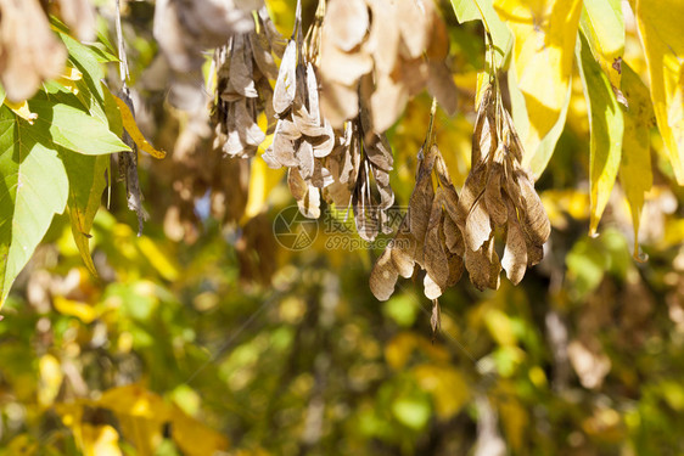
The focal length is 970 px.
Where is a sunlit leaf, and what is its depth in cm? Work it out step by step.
Pixel: (601, 133)
Edge pixels: (582, 35), (594, 232)
Apparent size = √((594 − 582)² + (232 − 35)²) = 197 px
Real size ≈ 8.0 cm
Depth = focal length × real size / apparent size = 970 × 8.0 / 197 = 39.4 cm
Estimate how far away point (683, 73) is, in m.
0.352
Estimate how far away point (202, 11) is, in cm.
32.3
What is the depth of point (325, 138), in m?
0.368
